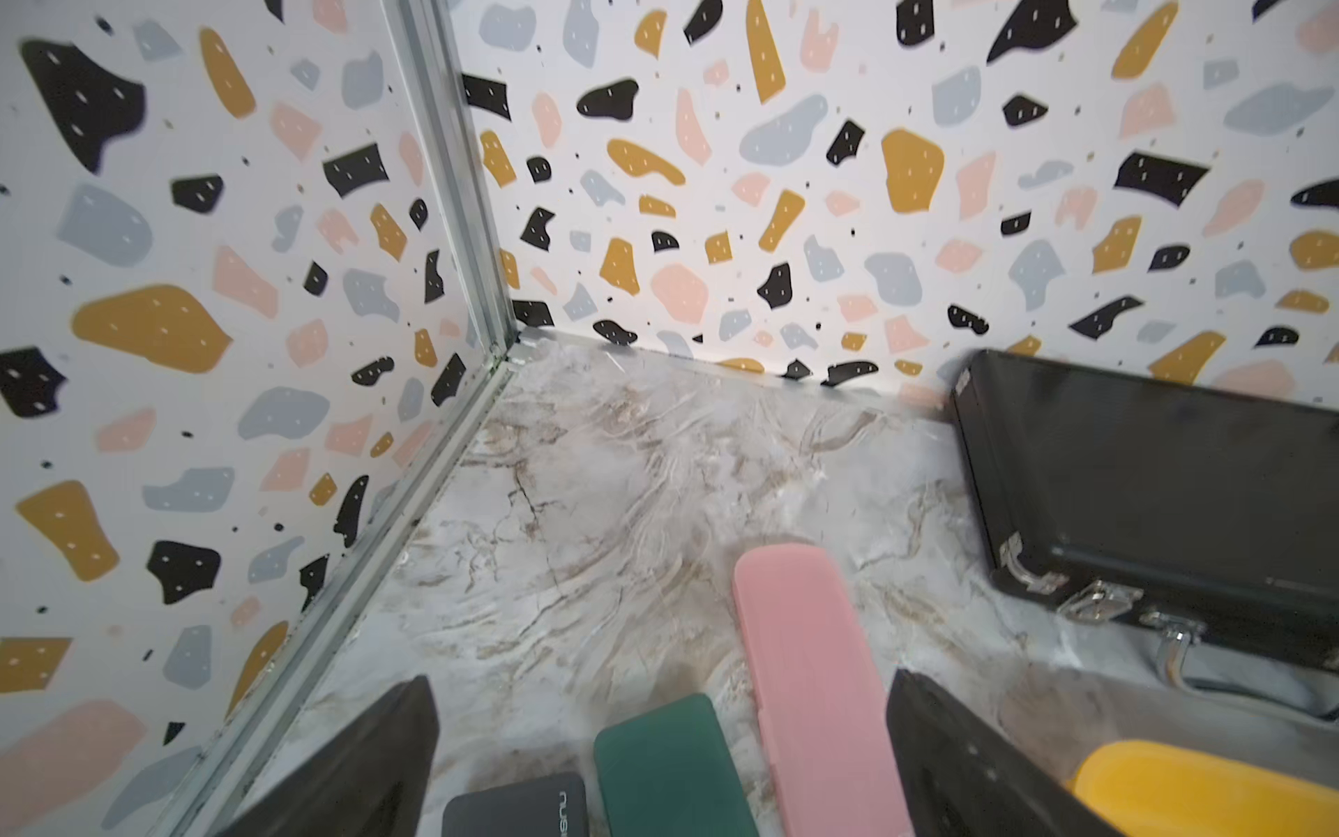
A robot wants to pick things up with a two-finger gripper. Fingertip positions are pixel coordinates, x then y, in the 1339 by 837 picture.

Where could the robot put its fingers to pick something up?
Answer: [[736, 644], [870, 641]]

